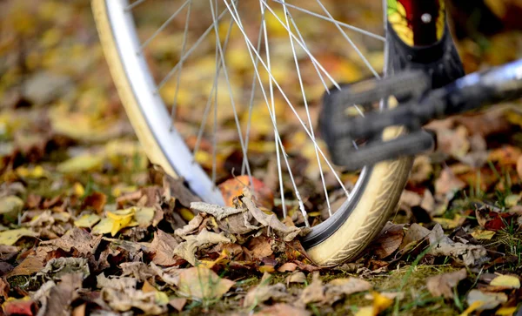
**Question:** Identify whichever of the fallen leaf at pixel (x=454, y=247) and the pedal platform at pixel (x=375, y=121) lies farther from the camera.
A. the fallen leaf
B. the pedal platform
**Answer:** A

**Question:** Identify whichever of the yellow leaf at pixel (x=203, y=284) and the spot at (x=456, y=156) lies farther from the camera.
A. the yellow leaf at pixel (x=203, y=284)
B. the spot at (x=456, y=156)
**Answer:** B

**Question:** Identify whichever of the dry brown leaf at pixel (x=270, y=219) and the spot at (x=498, y=171) lies farther from the camera.
A. the spot at (x=498, y=171)
B. the dry brown leaf at pixel (x=270, y=219)
**Answer:** A

**Question:** How far off is the spot at (x=324, y=127) from whoever took this picture?
A. 141 centimetres
B. 72 centimetres
**Answer:** B

**Question:** I'd like to know the distance between the fallen leaf at pixel (x=454, y=247) and the yellow leaf at pixel (x=203, y=284).
A. 13 centimetres
B. 23 centimetres
**Answer:** B

